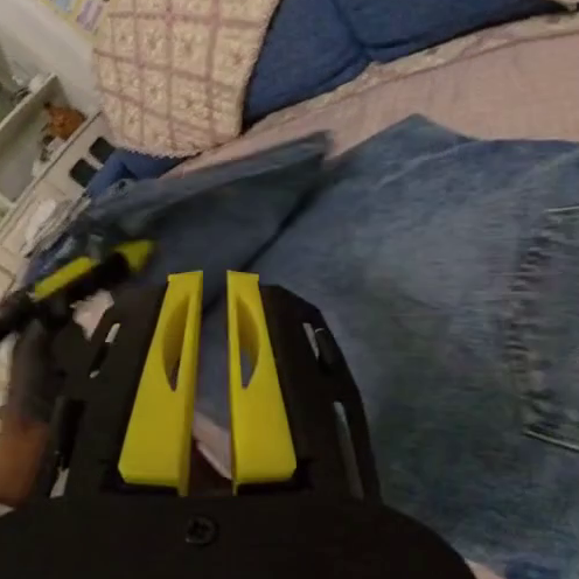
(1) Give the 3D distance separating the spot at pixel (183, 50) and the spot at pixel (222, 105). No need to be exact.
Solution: Approximately 10 in.
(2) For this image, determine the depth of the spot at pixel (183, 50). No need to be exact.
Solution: Approximately 35 in.
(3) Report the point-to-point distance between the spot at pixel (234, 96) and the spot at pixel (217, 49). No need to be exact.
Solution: Approximately 6 in.
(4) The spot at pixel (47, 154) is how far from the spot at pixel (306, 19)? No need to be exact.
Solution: Approximately 79 in.
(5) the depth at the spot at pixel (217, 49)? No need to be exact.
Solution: Approximately 33 in.
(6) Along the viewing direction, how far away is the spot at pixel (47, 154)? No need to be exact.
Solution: Approximately 68 in.
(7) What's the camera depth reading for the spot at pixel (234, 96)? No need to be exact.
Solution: Approximately 36 in.
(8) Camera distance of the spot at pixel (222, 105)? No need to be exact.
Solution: Approximately 38 in.
